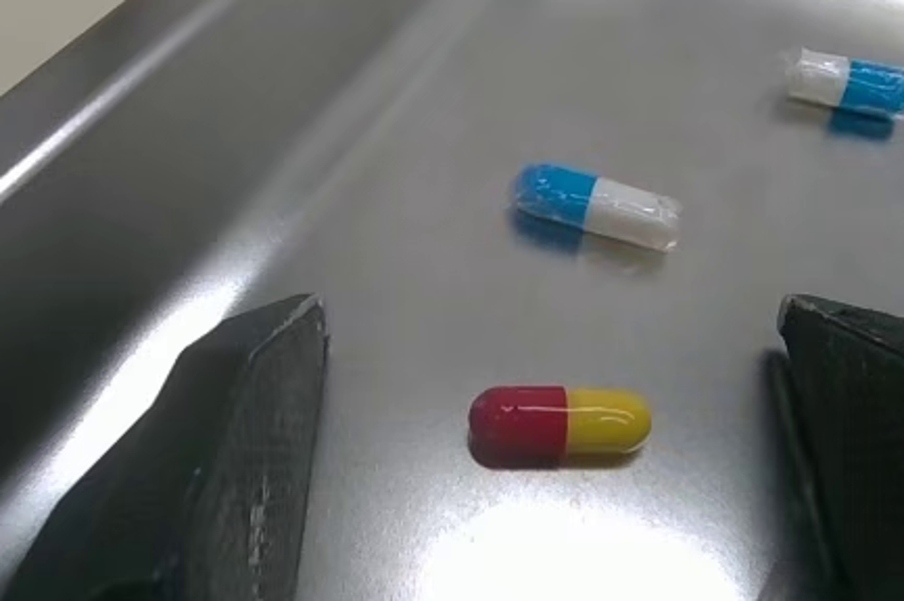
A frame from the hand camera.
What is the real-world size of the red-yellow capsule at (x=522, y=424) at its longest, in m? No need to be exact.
Roughly 0.02 metres

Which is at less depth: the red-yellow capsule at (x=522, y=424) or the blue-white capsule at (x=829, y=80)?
The red-yellow capsule

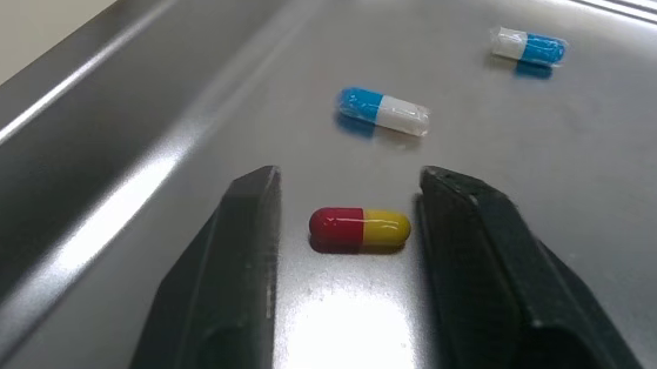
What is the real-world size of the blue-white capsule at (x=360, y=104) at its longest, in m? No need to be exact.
Roughly 0.02 metres

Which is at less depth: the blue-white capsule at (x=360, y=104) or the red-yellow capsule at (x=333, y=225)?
The red-yellow capsule

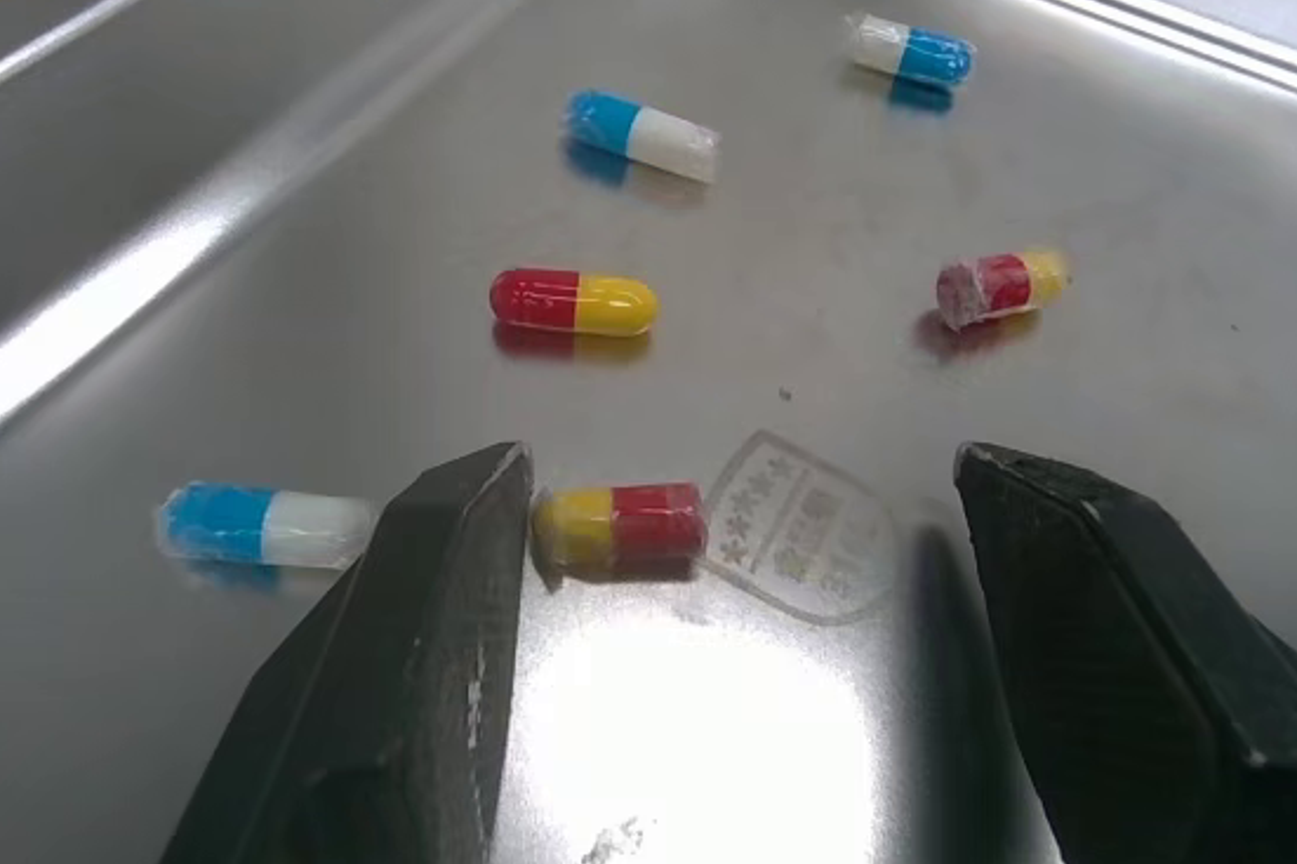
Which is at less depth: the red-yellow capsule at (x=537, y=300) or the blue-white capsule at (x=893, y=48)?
The red-yellow capsule

